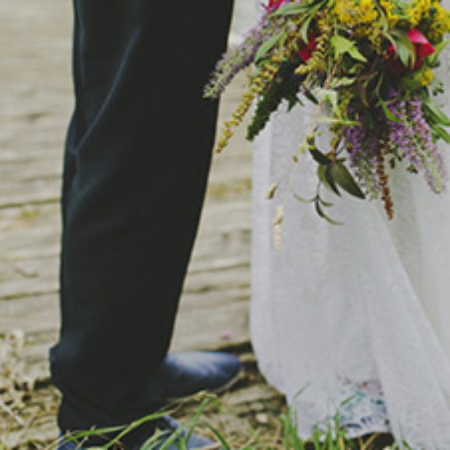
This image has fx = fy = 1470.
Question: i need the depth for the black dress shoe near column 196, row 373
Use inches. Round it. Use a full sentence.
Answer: The black dress shoe near column 196, row 373 appears at a camera distance of 87 inches.

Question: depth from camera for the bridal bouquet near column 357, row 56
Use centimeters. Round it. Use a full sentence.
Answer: The depth of the bridal bouquet near column 357, row 56 is 163 centimeters.

